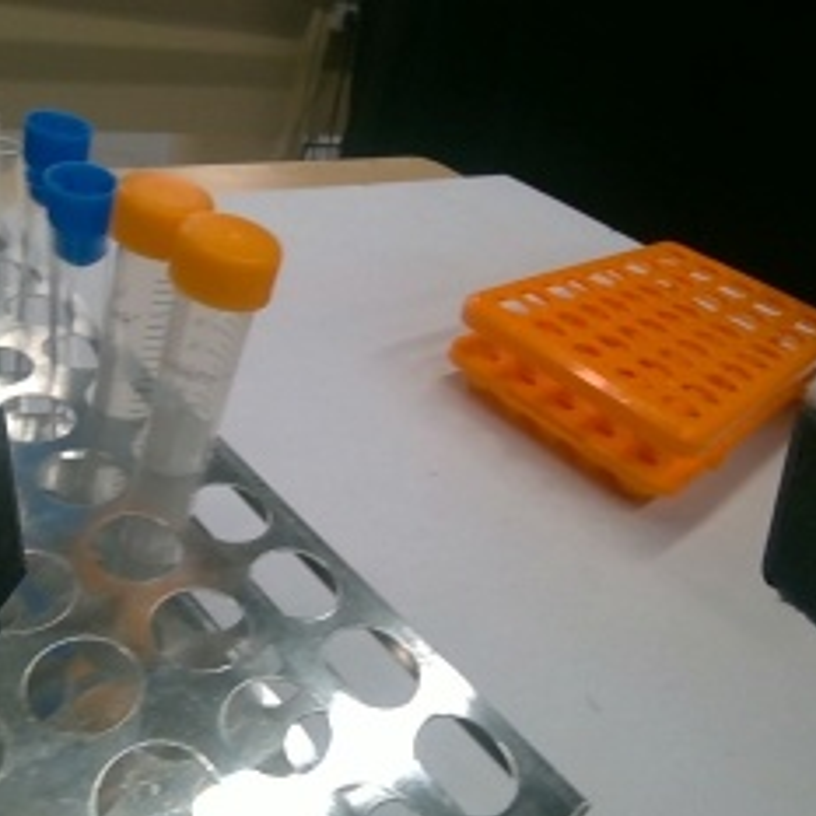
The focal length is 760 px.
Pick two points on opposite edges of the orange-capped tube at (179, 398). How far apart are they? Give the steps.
Actual size ≈ 6.6 cm
Opposite edges: (142, 510), (240, 218)
Size in pixels = √((240 − 142)² + (510 − 218)²) = 308 px
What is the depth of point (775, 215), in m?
1.065
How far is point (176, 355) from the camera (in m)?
0.157
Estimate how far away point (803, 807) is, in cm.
22.8
